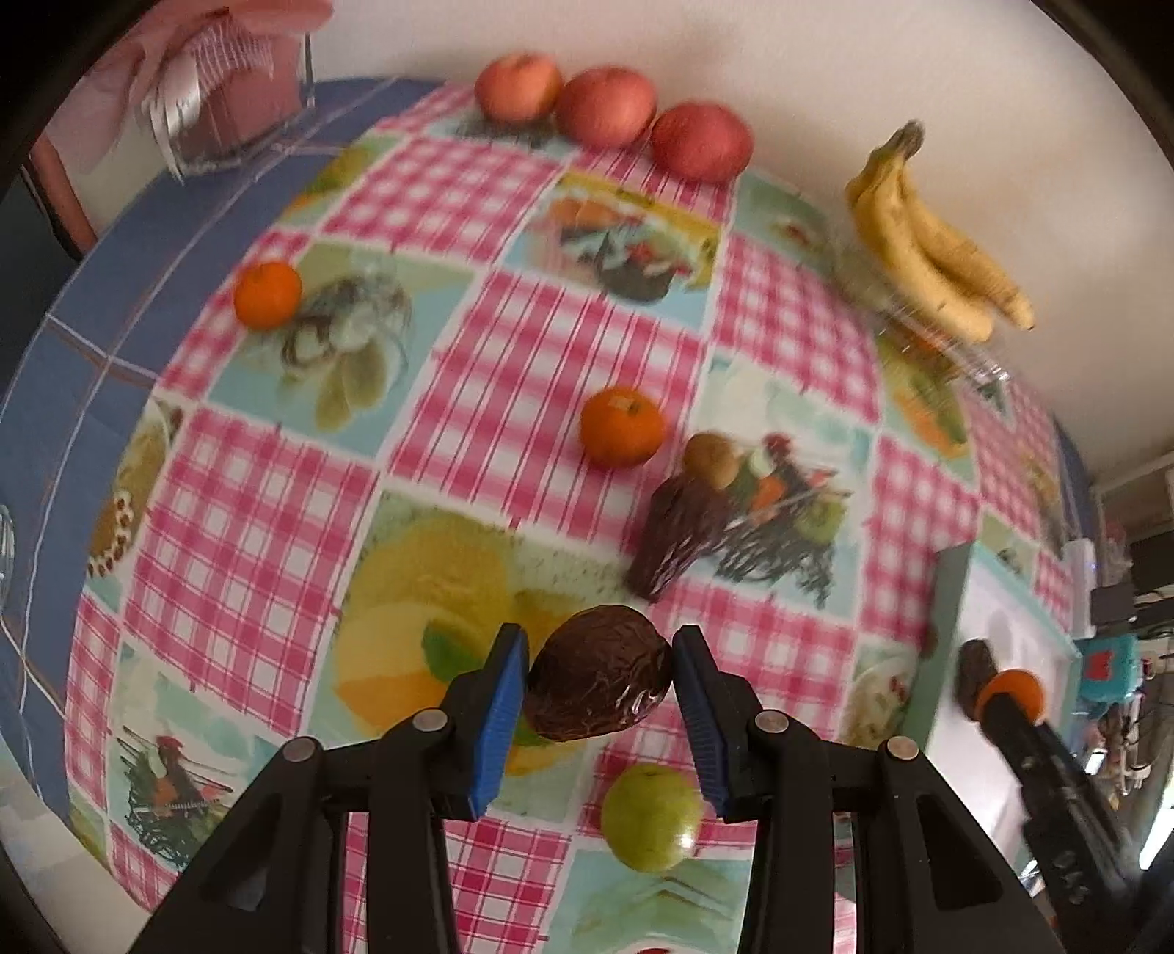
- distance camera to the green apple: 0.138 m
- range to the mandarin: 0.177 m
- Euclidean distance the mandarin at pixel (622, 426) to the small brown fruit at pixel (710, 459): 0.042 m
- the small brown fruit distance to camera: 0.189 m
